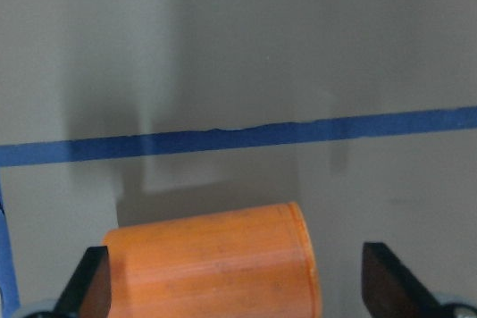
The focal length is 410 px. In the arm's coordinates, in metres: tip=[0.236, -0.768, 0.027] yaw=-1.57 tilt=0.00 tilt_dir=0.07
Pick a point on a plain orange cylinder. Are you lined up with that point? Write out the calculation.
Plain orange cylinder: at (242, 263)
Going straight down, the gripper lands at: (231, 253)
Offset right in the picture ≈ 0.003 m
Offset up in the picture ≈ -0.001 m
Picture right, in the arm's axes = (cos(yaw), sin(yaw)) = (cos(-1.57), sin(-1.57)) = (0.001, -1.000)
Picture up, in the arm's axes = (-sin(yaw), cos(yaw)) = (1.000, 0.001)
Move = offset right × picture right + offset up × picture up = 0.003 × (0.001, -1.000) + (-0.001) × (1.000, 0.001) = (-0.001, -0.003) m
Target = tip + move = (0.236, -0.768) + (-0.001, -0.003) = (0.235, -0.771) m
Distance to move = √((-0.001)² + (-0.003)²) = 0.003 m
Lined up (within 0.02 m)? 0.003 < 0.02, so yes
